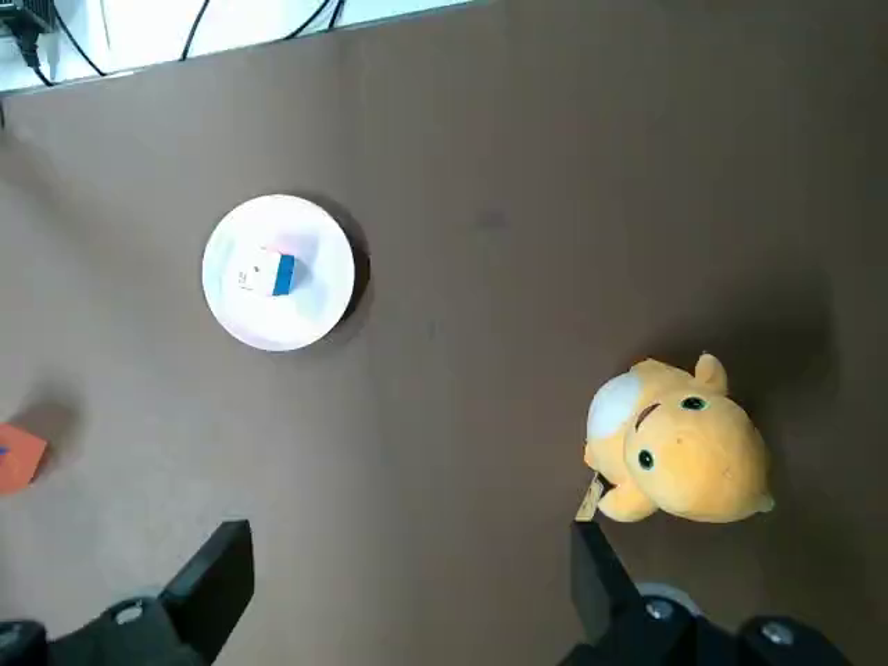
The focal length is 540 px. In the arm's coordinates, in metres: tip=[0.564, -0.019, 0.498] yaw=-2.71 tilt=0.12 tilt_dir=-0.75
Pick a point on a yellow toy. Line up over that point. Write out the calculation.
Yellow toy: at (676, 447)
Going straight down, the gripper lands at: (459, 378)
Error right in the picture ≈ 0.176 m
Error up in the picture ≈ -0.038 m
Picture right, in the arm's axes = (cos(yaw), sin(yaw)) = (cos(-2.71), sin(-2.71)) = (-0.908, -0.418)
Picture up, in the arm's axes = (-sin(yaw), cos(yaw)) = (0.418, -0.908)
Move = error right × picture right + error up × picture up = 0.176 × (-0.908, -0.418) + (-0.038) × (0.418, -0.908) = (-0.176, -0.039) m
Target = tip + move = (0.564, -0.019) + (-0.176, -0.039) = (0.388, -0.058) m
Length of the move = √((-0.176)² + (-0.039)²) = 0.180 m
Lined up already (within 0.02 m)? 0.180 ≥ 0.02, so no
